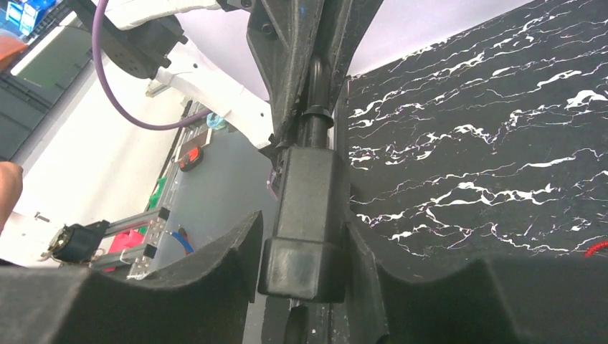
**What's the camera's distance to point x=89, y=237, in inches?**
36.2 inches, roughly.

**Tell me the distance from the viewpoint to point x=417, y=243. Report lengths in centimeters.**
Its depth is about 44.0 centimeters.

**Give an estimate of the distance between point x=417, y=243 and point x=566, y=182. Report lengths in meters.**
0.195 meters

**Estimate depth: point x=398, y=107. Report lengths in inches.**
It's roughly 23.7 inches from the lens.

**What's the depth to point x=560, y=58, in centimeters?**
Looks like 47.4 centimeters.

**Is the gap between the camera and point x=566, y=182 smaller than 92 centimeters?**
yes

